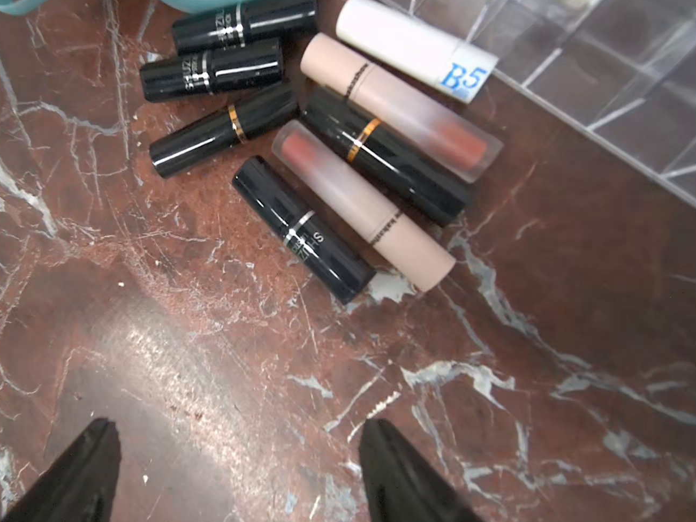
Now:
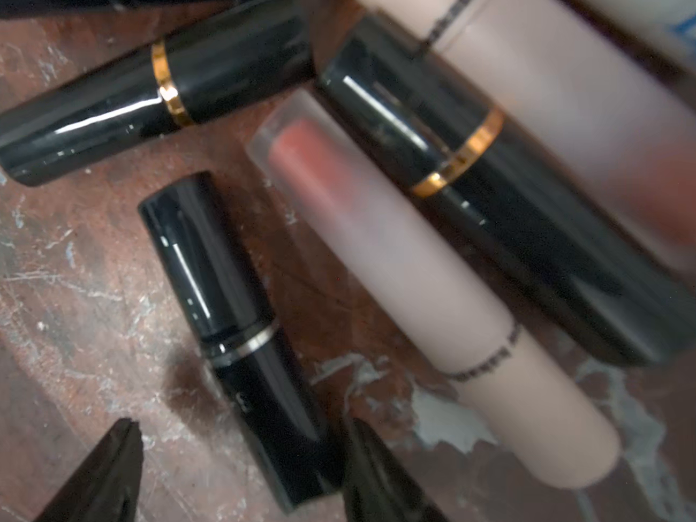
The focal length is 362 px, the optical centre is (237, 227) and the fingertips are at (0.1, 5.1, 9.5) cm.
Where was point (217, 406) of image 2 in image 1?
[259, 296]
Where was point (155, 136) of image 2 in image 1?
[228, 146]
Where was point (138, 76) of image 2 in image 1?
[222, 120]
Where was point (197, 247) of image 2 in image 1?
[263, 187]
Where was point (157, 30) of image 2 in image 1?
[227, 101]
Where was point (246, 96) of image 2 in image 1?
[269, 125]
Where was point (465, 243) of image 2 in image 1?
[372, 178]
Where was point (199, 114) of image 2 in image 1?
[249, 134]
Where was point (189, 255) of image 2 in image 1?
[260, 191]
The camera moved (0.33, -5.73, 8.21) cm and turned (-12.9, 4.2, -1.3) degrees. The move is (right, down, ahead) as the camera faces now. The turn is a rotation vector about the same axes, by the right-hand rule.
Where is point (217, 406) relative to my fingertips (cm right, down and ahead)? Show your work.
Match in image 1: (259, 296)
Lens distortion: small
With the camera's turn undone = (259, 296) rotated by (12.9, -4.2, 1.3) degrees = (232, 214)
Disparity in y = 214 - 406 = -192 px
Pixels from centre = 214 - 227 = -13 px
Depth = (focal length × move down - pixels from centre × move ahead) / disparity = (362 × (-5.73) - (-13) × 8.21) / (-192) = (-2074.26 - (-106.73)) / (-192) = -1967.53 / (-192) = 10.2 cm
Right of the camera ≈ -0.6 cm
Down from the camera ≈ 4.7 cm
Offset = (right, down, depth) - fingertips = (-0.6, 4.7, 10.2) - (0.1, 5.1, 9.5) = (-0.7, -0.4, 0.7) cm
Would the fingertips close on that exact spot? maybe
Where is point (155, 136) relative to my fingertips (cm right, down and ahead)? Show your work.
Match in image 1: (228, 146)
Lens distortion: small, but non-square pixels can throw off triangulation
Depth ≈ 8.6 cm
Right of the camera ≈ -1.9 cm
Down from the camera ≈ -2.0 cm
Offset = (right, down, depth) - fingertips = (-1.9, -2.0, 8.6) - (0.1, 5.1, 9.5) = (-2.0, -7.1, -0.9) cm
Would the fingertips close on that exact spot? no
